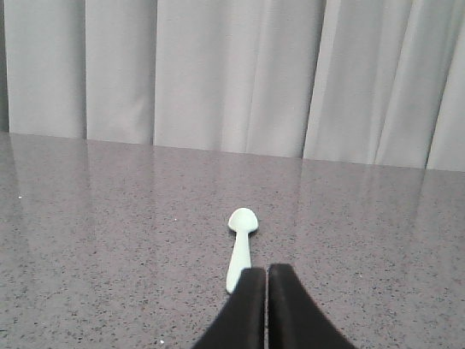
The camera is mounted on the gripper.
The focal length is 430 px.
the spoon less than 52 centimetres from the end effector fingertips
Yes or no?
yes
